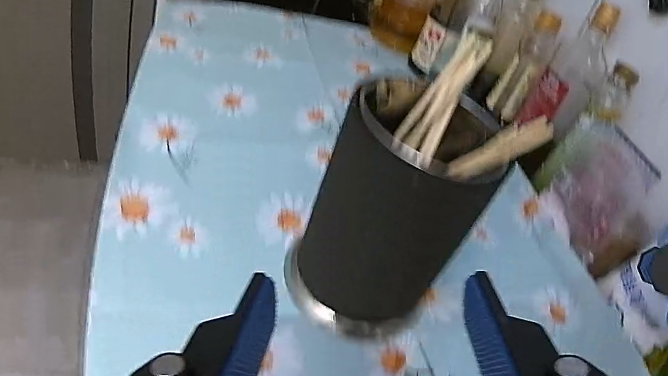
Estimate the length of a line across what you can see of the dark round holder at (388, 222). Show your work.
Real span: about 9.5 cm
Edge pixels: (321, 184), (445, 264)
Span in the image = sqrt((445 - 321)^2 + (264 - 184)^2) = 148 px
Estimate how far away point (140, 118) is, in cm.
40.7
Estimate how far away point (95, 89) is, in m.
1.18
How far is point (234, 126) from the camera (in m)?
0.45
